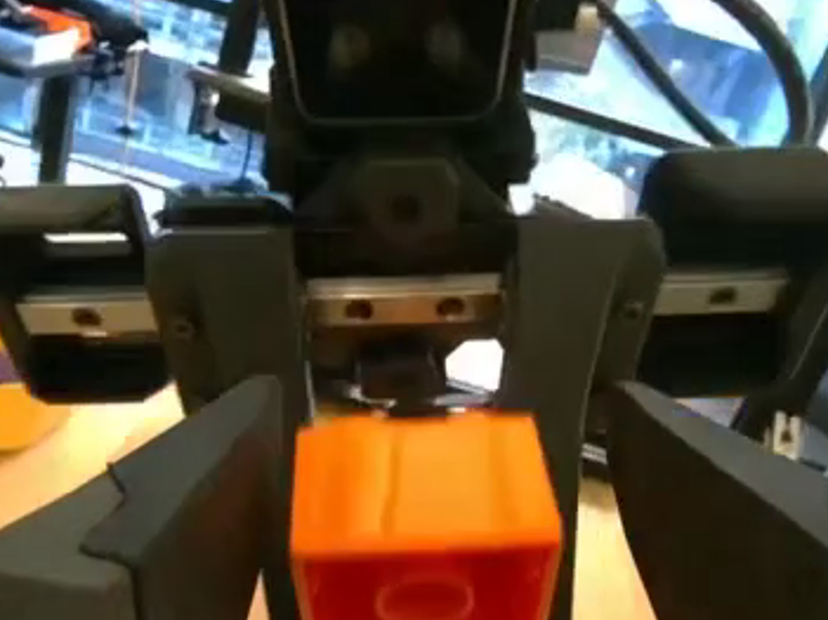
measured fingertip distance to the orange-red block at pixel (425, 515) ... 24 mm.
